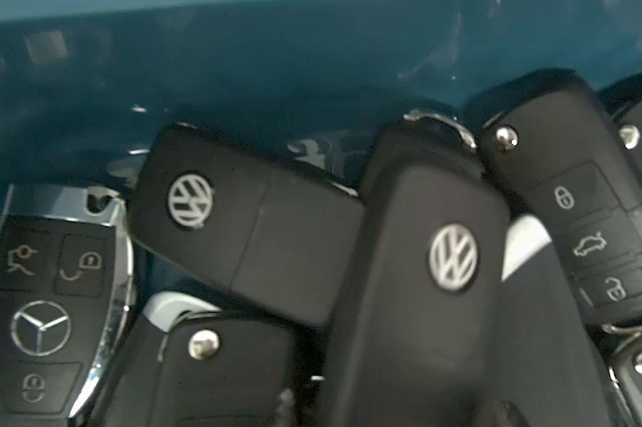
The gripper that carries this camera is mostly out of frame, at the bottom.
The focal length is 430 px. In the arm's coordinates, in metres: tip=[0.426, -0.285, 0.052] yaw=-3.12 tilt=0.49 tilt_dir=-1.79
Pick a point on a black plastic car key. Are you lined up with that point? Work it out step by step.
Black plastic car key: pixel (413, 322)
Spot straight below the gripper: (377, 418)
Error right in the picture ≈ 0.006 m
Error up in the picture ≈ 0.024 m
Picture right, in the arm's axes = (cos(yaw), sin(yaw)) = (cos(-3.12), sin(-3.12)) = (-1.000, -0.022)
Picture up, in the arm's axes = (-sin(yaw), cos(yaw)) = (0.022, -1.000)
Move = error right · picture right + error up · picture up = 0.006 · (-1.000, -0.022) + 0.024 · (0.022, -1.000) = (-0.005, -0.024) m
Target = tip + move = (0.426, -0.285) + (-0.005, -0.024) = (0.421, -0.309) m
Distance to move = √((-0.005)² + (-0.024)²) = 0.025 m
Lined up (within 0.02 m)? 0.025 ≥ 0.02, so no
